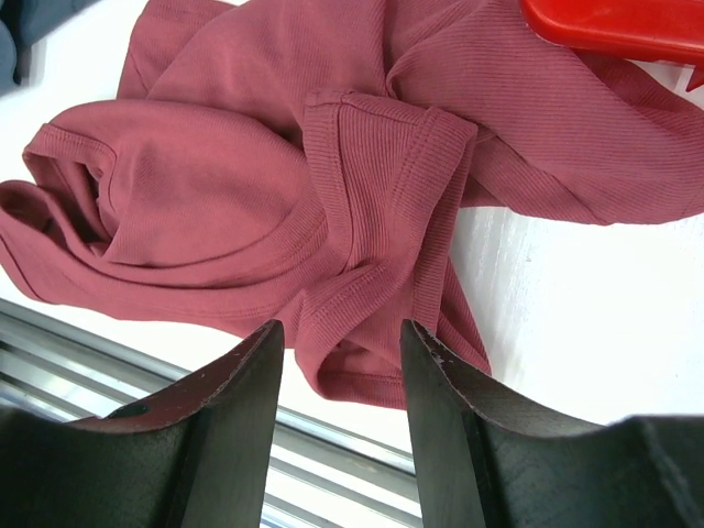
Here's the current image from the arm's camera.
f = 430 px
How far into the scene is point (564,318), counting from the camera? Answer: About 218 mm
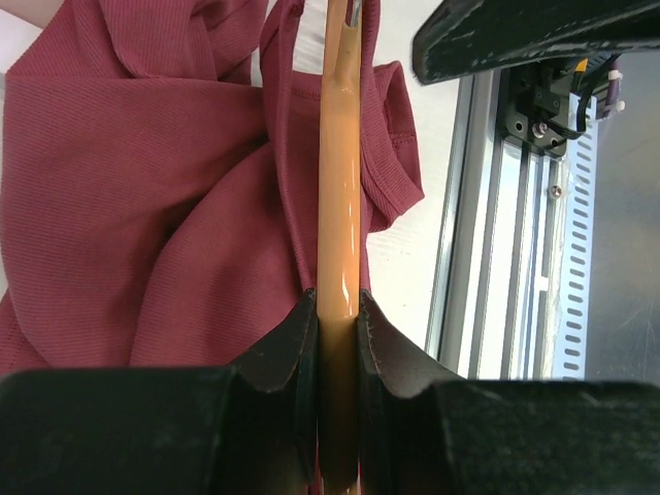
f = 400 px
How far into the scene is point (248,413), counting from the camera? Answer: About 45 mm
